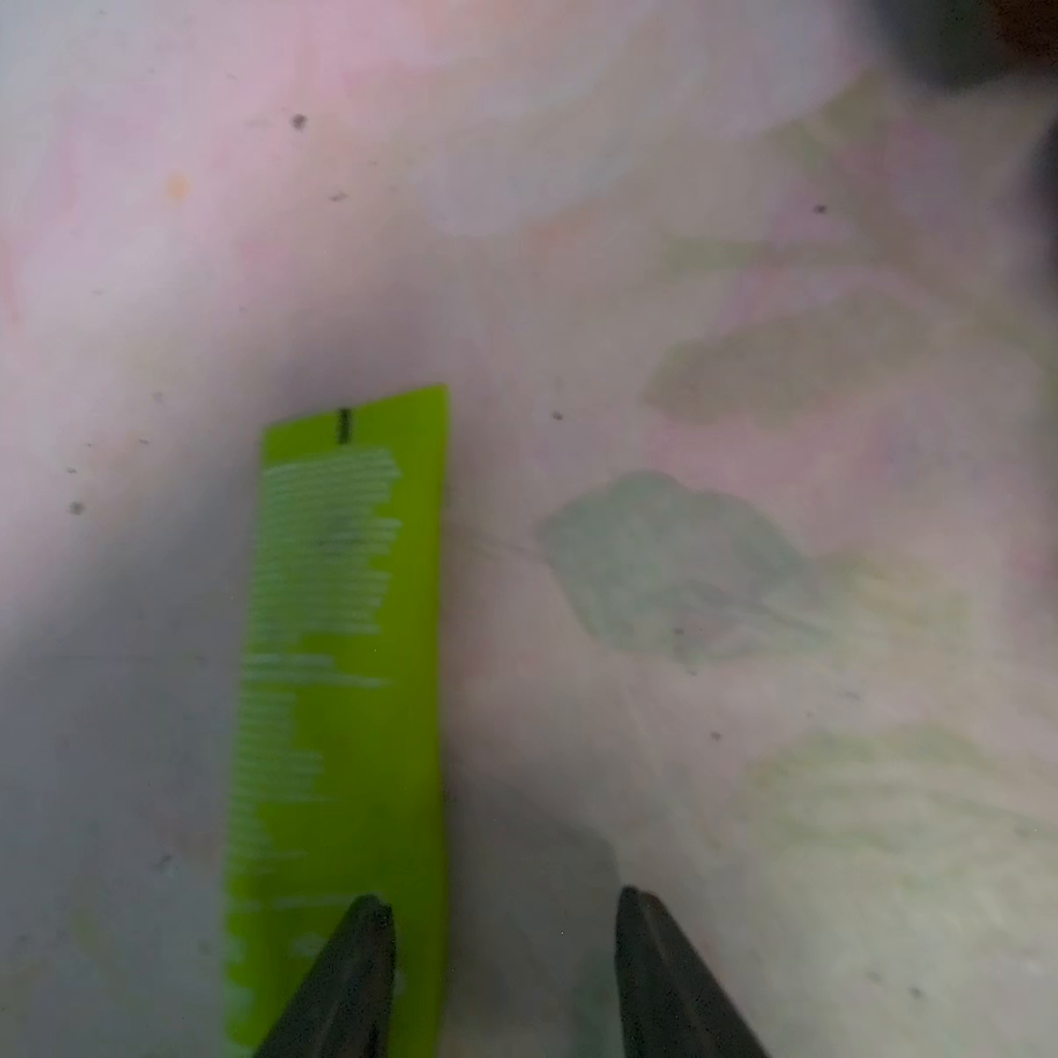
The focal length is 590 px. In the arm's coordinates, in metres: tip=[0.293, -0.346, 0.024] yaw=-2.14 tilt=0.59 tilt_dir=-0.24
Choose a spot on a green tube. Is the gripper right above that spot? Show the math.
Green tube: at (345, 659)
Going straight down, the gripper lands at: (522, 855)
Gap right in the image ≈ -0.025 m
Gap up in the image ≈ 0.034 m
Image right, in the arm's axes = (cos(yaw), sin(yaw)) = (cos(-2.14), sin(-2.14)) = (-0.539, -0.842)
Image up, in the arm's axes = (-sin(yaw), cos(yaw)) = (0.842, -0.539)
Move = gap right × image right + gap up × image up = -0.025 × (-0.539, -0.842) + 0.034 × (0.842, -0.539) = (0.042, 0.003) m
New position = tip + move = (0.293, -0.346) + (0.042, 0.003) = (0.335, -0.343) m
Length of the move = √(0.042² + 0.003²) = 0.042 m
Lined up (within 0.02 m)? 0.042 ≥ 0.02, so no
